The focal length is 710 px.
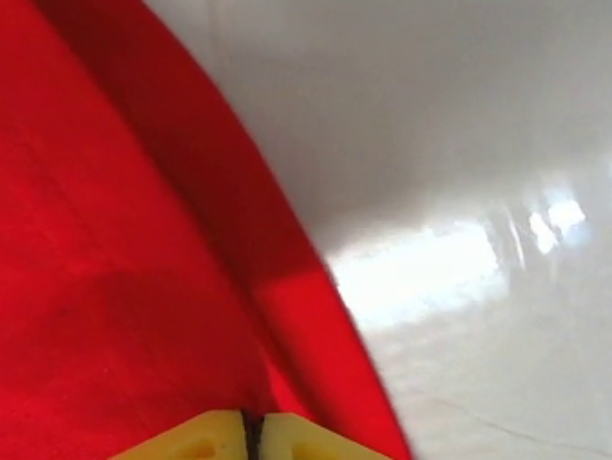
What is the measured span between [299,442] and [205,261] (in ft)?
0.132

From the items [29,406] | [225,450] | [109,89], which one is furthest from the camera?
[29,406]

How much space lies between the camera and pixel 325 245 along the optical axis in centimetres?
12.0

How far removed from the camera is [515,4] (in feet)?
0.329

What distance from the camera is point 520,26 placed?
10.2cm

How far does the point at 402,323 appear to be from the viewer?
0.126 metres

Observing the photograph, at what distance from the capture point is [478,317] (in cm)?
12.4

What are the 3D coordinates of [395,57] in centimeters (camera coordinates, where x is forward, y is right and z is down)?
(10.5, 1.3, -2.5)

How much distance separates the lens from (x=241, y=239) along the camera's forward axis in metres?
0.116

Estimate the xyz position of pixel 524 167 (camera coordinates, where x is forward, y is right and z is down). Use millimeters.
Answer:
(111, 33, -10)

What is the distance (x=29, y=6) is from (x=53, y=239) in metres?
0.038

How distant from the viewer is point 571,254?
11.7cm

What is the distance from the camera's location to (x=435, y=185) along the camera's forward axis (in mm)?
114

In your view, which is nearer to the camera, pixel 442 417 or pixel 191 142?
pixel 191 142

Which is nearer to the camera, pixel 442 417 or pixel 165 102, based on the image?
pixel 165 102

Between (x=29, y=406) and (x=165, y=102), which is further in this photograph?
(x=29, y=406)

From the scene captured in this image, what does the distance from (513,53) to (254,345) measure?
0.061 m

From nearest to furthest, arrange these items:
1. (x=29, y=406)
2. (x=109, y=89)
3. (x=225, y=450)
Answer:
(x=225, y=450), (x=109, y=89), (x=29, y=406)

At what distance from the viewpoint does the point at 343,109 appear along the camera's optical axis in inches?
4.30

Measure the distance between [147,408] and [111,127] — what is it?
5.1 centimetres

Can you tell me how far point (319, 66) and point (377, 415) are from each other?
6.4cm

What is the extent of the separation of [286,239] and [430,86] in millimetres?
33

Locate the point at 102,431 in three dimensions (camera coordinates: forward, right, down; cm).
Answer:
(12.9, -3.7, 3.7)
